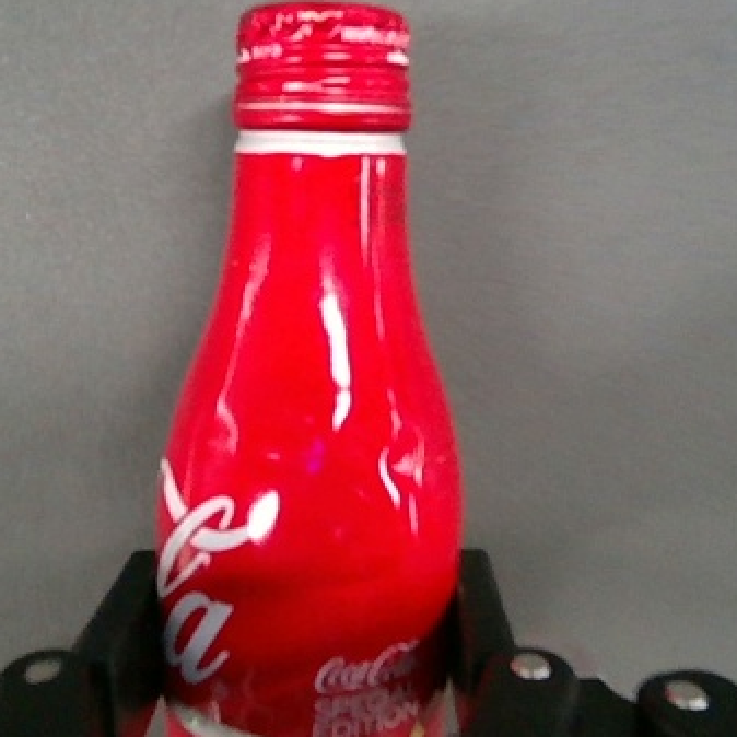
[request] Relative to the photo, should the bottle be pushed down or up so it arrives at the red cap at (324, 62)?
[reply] up
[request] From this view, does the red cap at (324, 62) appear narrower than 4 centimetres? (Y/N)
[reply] Y
